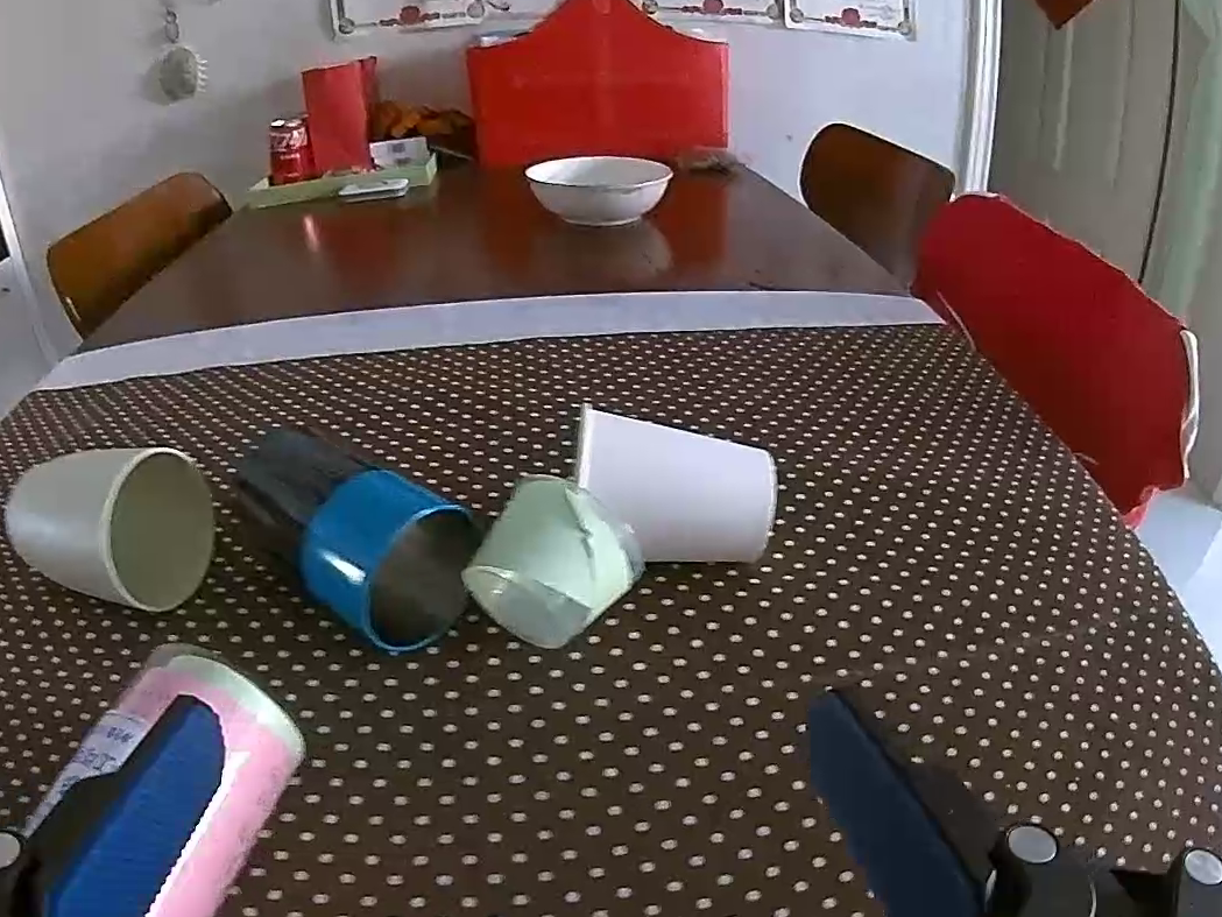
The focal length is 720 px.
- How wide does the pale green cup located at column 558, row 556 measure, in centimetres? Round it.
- 6 centimetres
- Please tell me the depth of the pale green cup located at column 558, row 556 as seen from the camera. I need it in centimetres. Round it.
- 28 centimetres
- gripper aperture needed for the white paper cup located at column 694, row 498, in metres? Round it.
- 0.06 metres
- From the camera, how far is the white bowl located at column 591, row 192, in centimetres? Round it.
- 75 centimetres
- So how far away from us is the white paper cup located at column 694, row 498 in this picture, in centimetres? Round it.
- 30 centimetres
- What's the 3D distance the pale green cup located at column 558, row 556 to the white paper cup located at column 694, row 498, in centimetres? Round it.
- 7 centimetres
